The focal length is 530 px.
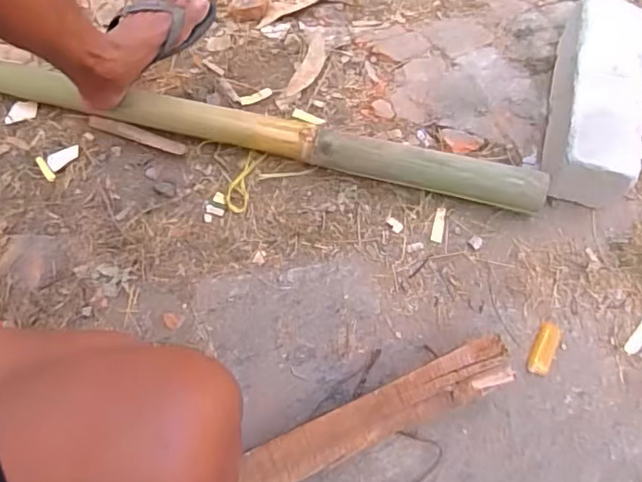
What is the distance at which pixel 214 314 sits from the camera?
29.12 inches

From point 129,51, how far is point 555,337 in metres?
0.715

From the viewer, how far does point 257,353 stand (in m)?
0.718

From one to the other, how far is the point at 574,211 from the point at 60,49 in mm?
739

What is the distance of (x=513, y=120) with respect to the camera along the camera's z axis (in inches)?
34.53

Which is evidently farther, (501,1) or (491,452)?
(501,1)

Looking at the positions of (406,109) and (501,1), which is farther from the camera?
(501,1)

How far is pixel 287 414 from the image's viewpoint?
0.682m

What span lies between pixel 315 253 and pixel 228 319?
0.157m

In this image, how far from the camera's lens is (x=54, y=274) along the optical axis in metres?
0.759

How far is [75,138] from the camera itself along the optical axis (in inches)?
34.66

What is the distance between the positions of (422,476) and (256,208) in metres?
0.428

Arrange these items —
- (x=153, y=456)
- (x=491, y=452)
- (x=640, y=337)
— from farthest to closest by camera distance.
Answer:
(x=640, y=337), (x=491, y=452), (x=153, y=456)

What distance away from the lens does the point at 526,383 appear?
2.324 feet

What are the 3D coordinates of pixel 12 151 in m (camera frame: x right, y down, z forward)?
(-0.531, -0.154, 0.876)

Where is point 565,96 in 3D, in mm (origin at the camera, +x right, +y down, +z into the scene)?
(383, -228, 869)

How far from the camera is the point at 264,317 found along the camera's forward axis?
737 millimetres

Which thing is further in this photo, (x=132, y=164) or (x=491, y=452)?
(x=132, y=164)

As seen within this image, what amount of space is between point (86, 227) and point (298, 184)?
0.334 m

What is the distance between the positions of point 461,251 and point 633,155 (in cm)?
25.3

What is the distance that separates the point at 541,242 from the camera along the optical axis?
0.791 meters

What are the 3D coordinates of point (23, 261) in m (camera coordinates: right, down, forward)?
(-0.446, 0.030, 0.770)

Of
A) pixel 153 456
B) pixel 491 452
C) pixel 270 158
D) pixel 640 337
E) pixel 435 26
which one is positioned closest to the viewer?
pixel 153 456
